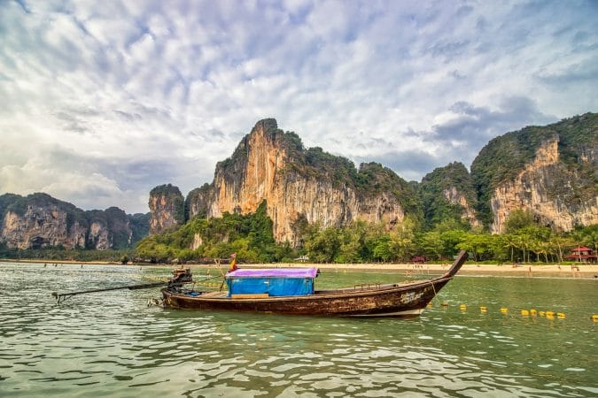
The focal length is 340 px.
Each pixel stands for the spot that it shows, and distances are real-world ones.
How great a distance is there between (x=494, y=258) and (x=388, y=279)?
129 ft

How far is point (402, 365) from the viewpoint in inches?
334

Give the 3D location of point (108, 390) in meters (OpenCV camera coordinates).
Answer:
(-3.82, 3.85, 6.87)

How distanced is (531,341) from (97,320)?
54.4 ft

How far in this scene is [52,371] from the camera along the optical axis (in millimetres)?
7980

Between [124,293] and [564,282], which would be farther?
[564,282]

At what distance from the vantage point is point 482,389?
22.9 feet

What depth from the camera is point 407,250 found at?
78188 millimetres

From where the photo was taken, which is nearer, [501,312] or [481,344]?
[481,344]

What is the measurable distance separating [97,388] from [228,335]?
17.0ft

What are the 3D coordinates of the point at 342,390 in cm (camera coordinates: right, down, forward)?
(86, 380, 678)

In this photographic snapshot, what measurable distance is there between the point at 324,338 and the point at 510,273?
1983 inches

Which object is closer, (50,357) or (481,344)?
(50,357)

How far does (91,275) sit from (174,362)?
5484 cm

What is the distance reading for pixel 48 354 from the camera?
30.9 ft

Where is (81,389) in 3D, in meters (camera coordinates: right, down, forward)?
(-4.39, 3.85, 6.90)

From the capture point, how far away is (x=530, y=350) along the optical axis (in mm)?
10102

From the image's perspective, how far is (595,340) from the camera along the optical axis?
36.9ft

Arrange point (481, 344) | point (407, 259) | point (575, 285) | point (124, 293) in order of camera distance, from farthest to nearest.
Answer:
point (407, 259), point (575, 285), point (124, 293), point (481, 344)

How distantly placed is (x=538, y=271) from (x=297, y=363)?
181 ft

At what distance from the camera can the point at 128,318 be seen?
15.2m

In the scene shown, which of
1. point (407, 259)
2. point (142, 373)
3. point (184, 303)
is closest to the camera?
point (142, 373)

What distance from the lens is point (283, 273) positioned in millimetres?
16453
